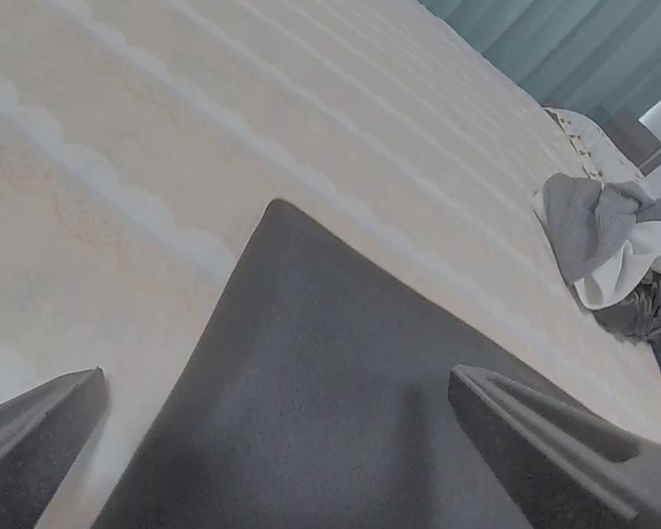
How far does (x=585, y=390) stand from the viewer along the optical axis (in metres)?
0.269

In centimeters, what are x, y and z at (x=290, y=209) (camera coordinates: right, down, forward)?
(-1.6, -2.2, 15.2)

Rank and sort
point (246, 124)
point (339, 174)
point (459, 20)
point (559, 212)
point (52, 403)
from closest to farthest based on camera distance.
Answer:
point (52, 403) < point (246, 124) < point (339, 174) < point (559, 212) < point (459, 20)

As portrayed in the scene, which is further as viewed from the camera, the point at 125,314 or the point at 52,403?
the point at 125,314

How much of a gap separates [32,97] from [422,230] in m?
0.219

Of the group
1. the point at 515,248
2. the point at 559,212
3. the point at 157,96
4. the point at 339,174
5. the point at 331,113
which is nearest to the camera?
the point at 157,96

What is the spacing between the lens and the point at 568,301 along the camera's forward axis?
0.334 m

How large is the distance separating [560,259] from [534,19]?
1.360 metres

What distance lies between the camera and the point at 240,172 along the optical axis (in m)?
0.165

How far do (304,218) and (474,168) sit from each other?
26.4 cm

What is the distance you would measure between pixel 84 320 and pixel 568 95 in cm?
182.6

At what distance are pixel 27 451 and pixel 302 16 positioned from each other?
0.382 meters

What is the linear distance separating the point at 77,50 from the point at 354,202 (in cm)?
16.7

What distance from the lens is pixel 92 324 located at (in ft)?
0.326

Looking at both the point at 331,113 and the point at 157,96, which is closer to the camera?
the point at 157,96

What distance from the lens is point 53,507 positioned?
0.071m

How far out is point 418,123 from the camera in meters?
0.328

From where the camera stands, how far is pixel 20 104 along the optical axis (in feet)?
0.361

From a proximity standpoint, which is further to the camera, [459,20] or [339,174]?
[459,20]

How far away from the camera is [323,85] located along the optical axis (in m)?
0.259

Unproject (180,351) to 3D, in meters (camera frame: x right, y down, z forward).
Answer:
(-0.046, 0.029, 0.113)

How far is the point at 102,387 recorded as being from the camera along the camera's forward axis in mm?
91

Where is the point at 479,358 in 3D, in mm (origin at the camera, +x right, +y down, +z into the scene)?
(70, 45, 174)
